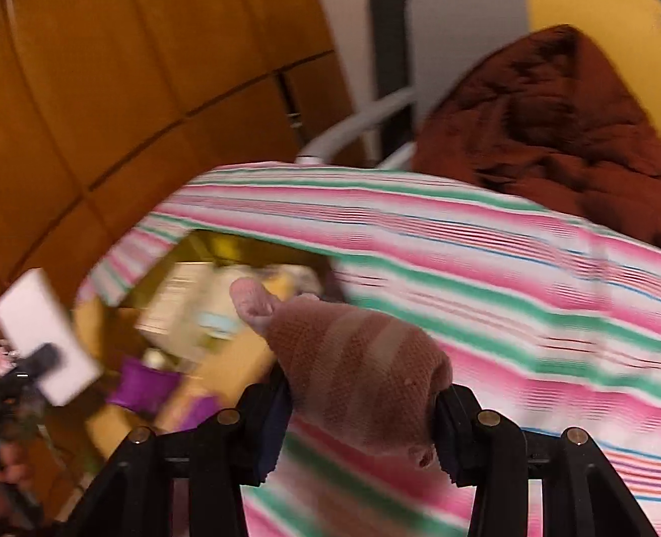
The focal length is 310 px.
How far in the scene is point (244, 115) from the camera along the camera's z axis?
971 millimetres

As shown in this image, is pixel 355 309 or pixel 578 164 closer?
pixel 355 309

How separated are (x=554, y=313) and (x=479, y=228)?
0.120 meters

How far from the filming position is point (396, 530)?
13.5 centimetres

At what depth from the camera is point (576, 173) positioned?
42.4 centimetres

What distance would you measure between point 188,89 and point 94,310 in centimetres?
81.5

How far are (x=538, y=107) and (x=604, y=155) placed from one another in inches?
7.87

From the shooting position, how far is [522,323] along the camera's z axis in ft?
0.682

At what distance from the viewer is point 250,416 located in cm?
8.1

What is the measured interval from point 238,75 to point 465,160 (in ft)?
2.654

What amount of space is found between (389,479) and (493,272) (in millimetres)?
191

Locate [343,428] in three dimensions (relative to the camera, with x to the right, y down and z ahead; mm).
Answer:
(4, 53, 93)

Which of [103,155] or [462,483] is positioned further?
[103,155]

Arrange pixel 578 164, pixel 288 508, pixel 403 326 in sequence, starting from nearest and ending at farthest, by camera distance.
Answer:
pixel 403 326 → pixel 288 508 → pixel 578 164

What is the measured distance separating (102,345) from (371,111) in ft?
2.570

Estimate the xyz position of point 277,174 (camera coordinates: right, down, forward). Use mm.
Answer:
(-102, -180, 570)

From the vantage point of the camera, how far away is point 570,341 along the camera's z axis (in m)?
0.179

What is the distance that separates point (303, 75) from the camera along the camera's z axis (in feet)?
3.544

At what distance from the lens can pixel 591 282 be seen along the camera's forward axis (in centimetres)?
20.0

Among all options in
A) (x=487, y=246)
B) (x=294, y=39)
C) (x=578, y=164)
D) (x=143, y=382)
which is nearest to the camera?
(x=143, y=382)

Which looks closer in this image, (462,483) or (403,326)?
(462,483)

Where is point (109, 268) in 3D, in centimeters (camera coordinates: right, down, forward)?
(-51.9, -0.5, 59.0)

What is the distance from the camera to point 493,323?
0.707 ft
